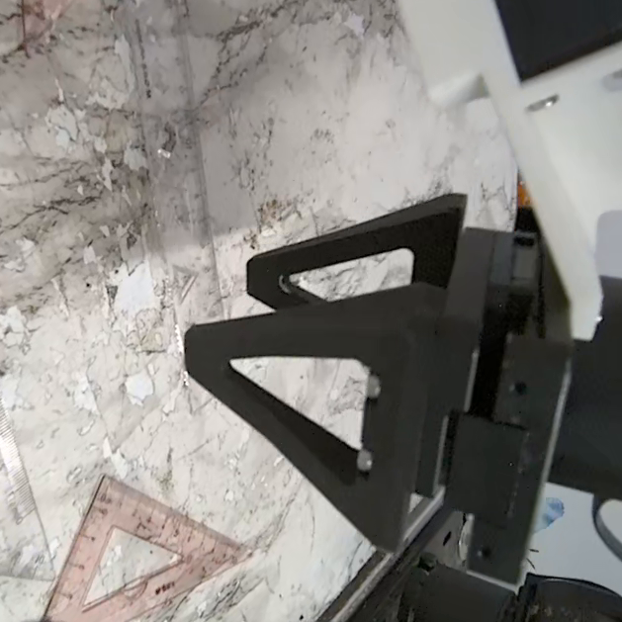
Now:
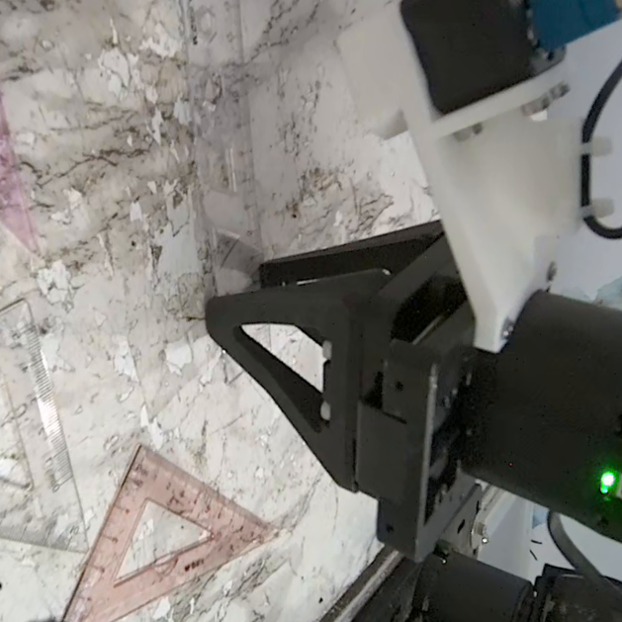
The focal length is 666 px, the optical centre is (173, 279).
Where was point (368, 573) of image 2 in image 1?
[353, 585]
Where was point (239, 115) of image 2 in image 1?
[191, 157]
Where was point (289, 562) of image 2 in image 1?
[265, 581]
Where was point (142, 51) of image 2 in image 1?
[89, 106]
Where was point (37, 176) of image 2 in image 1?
out of view
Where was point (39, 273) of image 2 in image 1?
out of view
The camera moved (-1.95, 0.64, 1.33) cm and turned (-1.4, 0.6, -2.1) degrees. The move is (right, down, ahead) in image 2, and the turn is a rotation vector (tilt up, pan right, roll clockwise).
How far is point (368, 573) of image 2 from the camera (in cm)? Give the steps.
In image 1: (353, 585)
Lens distortion: small, but non-square pixels can throw off triangulation
Depth ≈ 41.5 cm
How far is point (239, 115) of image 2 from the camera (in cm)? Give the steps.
In image 1: (191, 157)
Lens distortion: small, but non-square pixels can throw off triangulation
Depth ≈ 25.7 cm
